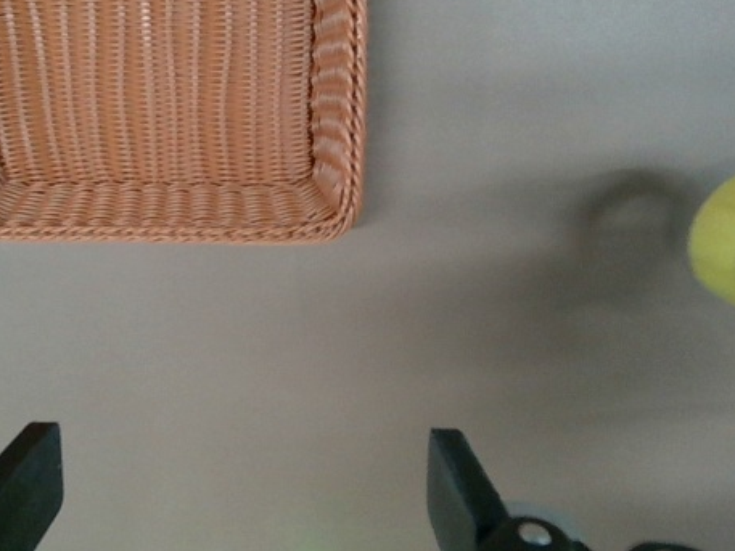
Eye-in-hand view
<question>How should I move — left/right, up/down — so the gripper aims at the brown basket at x=127, y=74? In centimeters, please. Answer in JSON. Positive means left and up.</question>
<answer>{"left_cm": 12.2, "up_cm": 15.8}</answer>
<question>How much more must the gripper move forward for its fingers to be level with the brown basket at x=127, y=74? In centimeters, please. Answer in JSON.</question>
<answer>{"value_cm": 37.1}</answer>
